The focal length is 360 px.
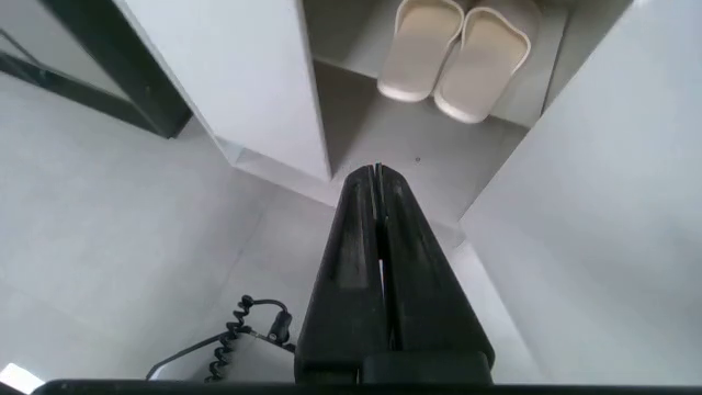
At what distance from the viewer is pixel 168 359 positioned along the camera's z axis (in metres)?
0.737

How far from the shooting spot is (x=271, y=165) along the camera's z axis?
84.8 cm

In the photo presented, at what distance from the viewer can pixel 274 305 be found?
30.38 inches

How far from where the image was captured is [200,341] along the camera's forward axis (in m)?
0.750

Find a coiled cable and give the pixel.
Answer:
[228,339]
